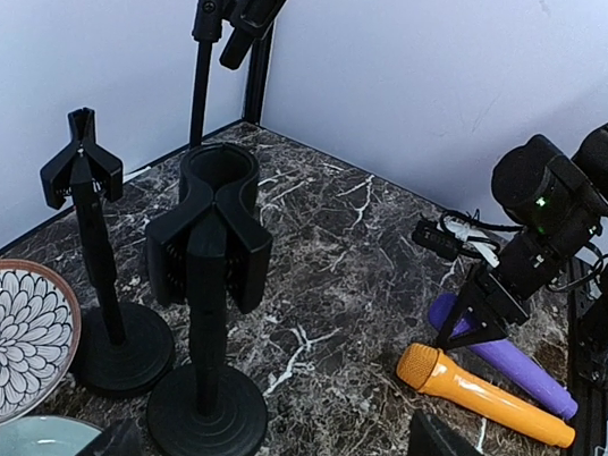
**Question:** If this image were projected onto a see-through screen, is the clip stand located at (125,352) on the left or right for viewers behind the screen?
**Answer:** Right

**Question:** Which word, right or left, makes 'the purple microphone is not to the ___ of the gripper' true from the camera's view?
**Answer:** Left

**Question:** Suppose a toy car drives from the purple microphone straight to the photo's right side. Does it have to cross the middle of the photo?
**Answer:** No

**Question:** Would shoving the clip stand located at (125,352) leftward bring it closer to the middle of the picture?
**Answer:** No

